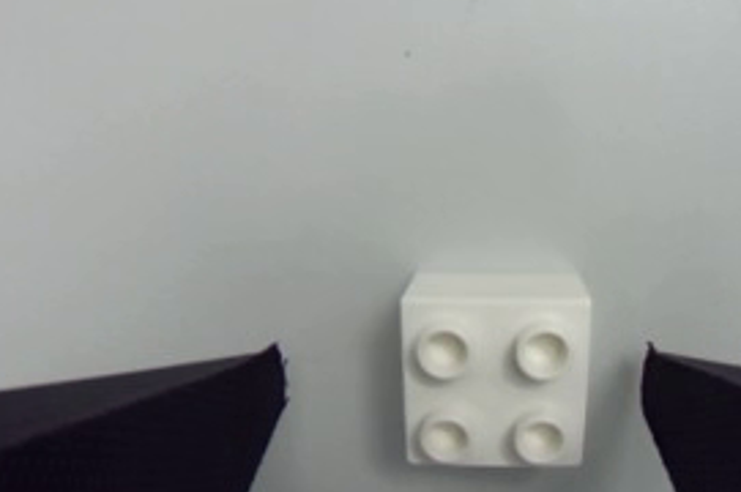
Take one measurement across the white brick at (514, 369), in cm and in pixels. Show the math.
True size ≈ 3.2 cm
Edges: (403, 369), (589, 369)
Size in the image = 589 - 403 = 186 px
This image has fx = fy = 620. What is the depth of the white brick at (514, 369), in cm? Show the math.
Depth = focal length × true size / size in the image = 620 × 3.2 / 186 = 10.7 cm
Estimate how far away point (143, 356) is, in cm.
12.7
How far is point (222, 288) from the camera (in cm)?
12.3
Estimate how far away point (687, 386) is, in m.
0.09
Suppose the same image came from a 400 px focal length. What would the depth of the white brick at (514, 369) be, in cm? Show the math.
Depth = focal length × true size / size in the image = 400 × 3.2 / 186 = 6.9 cm
